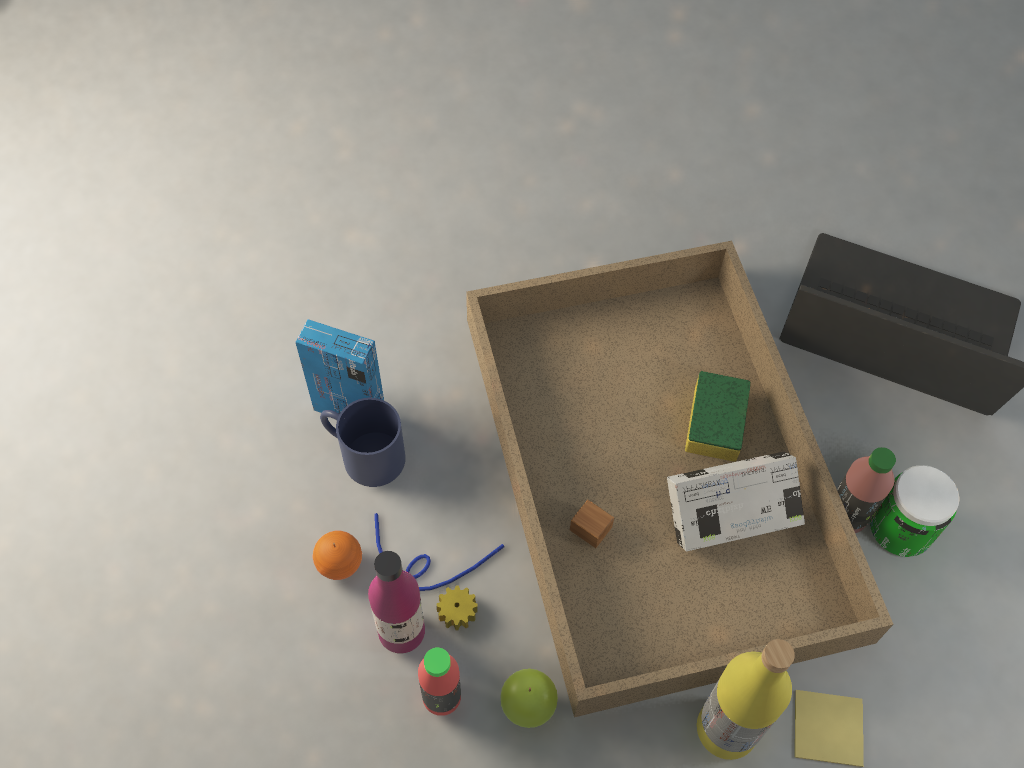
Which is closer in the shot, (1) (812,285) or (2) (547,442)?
(2) (547,442)

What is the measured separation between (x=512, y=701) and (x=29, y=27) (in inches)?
56.81

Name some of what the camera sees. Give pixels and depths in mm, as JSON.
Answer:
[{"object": "bottle", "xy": [439, 682], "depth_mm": 1340}, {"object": "tile", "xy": [829, 728], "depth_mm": 1436}]

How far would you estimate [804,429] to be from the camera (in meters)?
1.565

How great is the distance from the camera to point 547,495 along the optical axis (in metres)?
1.589

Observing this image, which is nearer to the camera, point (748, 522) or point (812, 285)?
point (748, 522)

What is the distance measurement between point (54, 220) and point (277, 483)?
59.3cm

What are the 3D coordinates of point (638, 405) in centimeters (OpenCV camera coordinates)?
(18.0, 3.1, 166.2)

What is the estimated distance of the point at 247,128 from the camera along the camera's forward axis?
1.916 meters

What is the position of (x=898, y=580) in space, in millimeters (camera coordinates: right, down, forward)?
(508, 258, 1539)

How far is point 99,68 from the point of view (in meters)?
1.978

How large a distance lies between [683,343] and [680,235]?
200mm

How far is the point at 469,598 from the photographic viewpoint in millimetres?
1494

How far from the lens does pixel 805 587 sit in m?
1.529

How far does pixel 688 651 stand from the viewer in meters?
1.483

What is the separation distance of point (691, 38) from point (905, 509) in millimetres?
964

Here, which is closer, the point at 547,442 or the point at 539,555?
the point at 539,555

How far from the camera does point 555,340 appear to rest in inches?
67.51
